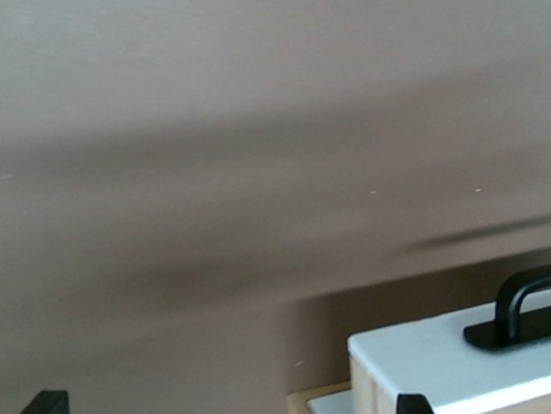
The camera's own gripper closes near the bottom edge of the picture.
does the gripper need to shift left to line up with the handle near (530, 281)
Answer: No.
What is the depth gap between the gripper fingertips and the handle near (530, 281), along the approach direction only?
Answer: 13.2 cm.
